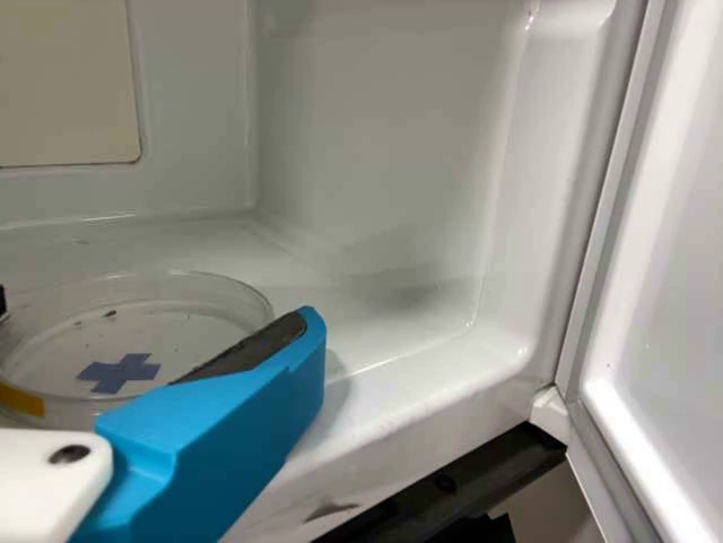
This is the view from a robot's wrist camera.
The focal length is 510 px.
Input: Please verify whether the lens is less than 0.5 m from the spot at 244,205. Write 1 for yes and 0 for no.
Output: 1
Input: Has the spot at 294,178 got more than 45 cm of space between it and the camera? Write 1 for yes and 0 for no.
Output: 0
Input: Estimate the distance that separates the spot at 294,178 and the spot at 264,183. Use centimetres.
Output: About 4.2 cm.
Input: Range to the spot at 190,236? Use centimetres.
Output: About 33.3 cm.
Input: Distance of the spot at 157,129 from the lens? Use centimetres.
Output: About 34.1 cm.
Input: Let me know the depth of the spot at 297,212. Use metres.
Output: About 0.346 m.
